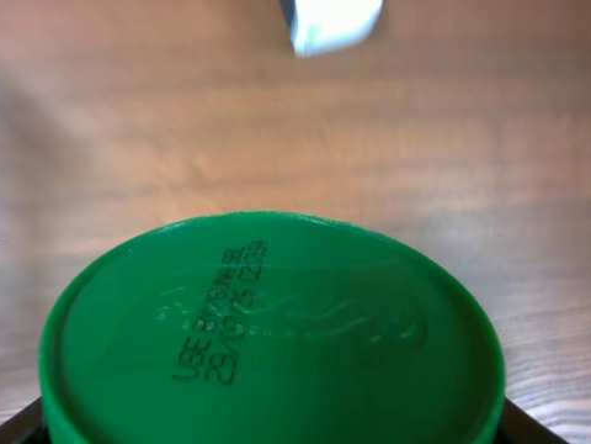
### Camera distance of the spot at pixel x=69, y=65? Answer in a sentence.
The spot at pixel x=69, y=65 lies at roughly 37.0 centimeters from the camera.

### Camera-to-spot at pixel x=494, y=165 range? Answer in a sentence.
The spot at pixel x=494, y=165 appears at a camera distance of 47.0 centimeters.

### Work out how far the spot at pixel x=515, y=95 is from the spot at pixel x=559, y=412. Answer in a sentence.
As the crow flies, the spot at pixel x=515, y=95 to the spot at pixel x=559, y=412 is 36.5 centimeters.

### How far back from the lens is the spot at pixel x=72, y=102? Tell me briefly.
The depth of the spot at pixel x=72, y=102 is 36.7 centimeters.

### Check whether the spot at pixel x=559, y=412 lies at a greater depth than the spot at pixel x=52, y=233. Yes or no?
Yes

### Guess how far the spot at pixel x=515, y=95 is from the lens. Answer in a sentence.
The range from the camera to the spot at pixel x=515, y=95 is 48.8 centimeters.

